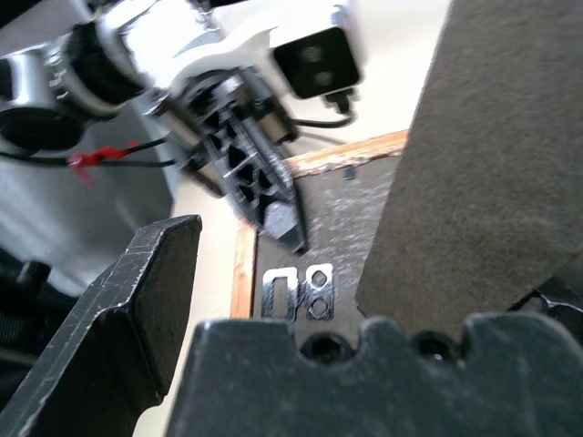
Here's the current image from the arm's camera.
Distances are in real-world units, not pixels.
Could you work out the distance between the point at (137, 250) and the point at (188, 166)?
3.9 inches or so.
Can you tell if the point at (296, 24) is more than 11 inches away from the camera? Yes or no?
no
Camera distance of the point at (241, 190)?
6.2 inches, roughly.
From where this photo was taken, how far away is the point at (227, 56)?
6.6 inches, roughly.
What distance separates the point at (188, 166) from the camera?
Around 6.6 inches.
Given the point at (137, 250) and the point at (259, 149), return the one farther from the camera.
My answer is the point at (259, 149).
